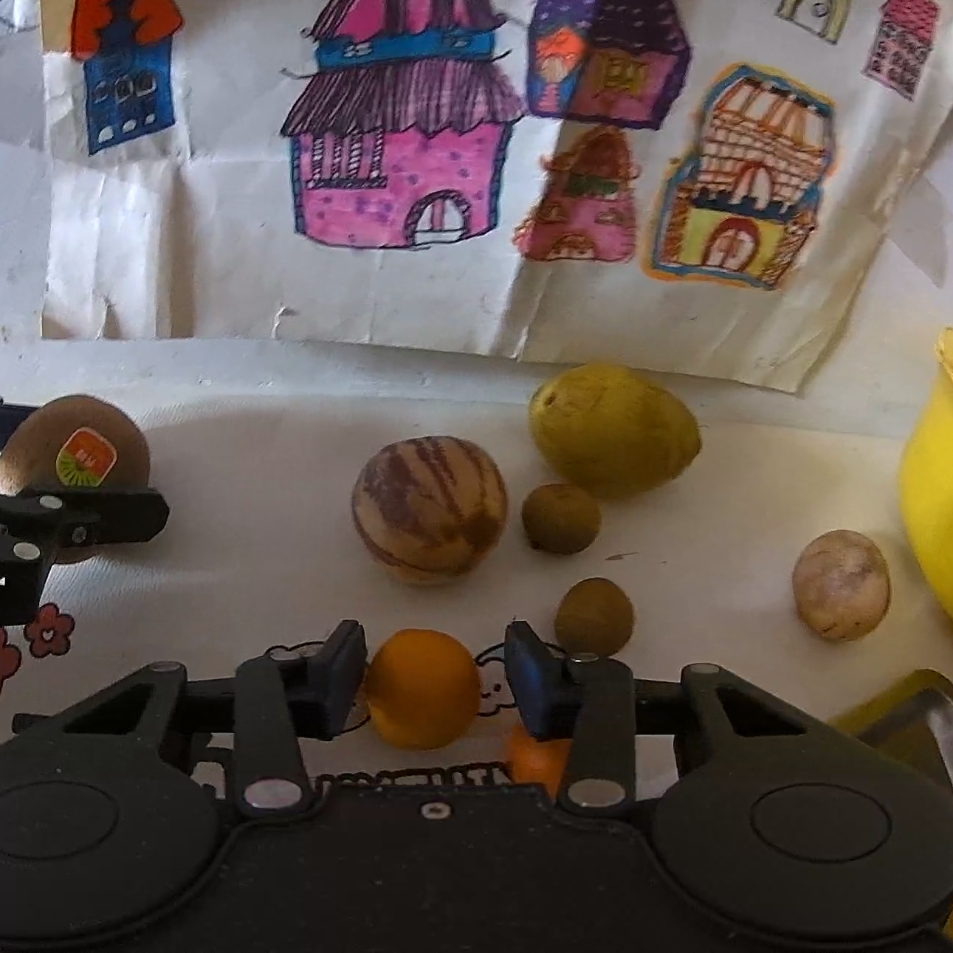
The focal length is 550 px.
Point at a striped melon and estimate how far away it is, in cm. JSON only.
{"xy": [429, 510], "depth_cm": 16.1}
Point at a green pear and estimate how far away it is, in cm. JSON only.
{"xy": [610, 432], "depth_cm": 19.4}
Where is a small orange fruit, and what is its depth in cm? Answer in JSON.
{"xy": [422, 687], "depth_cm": 13.8}
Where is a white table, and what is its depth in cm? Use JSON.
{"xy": [252, 466], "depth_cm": 21.4}
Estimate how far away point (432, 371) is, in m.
0.239
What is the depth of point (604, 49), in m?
0.130
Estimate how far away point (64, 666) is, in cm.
15.0
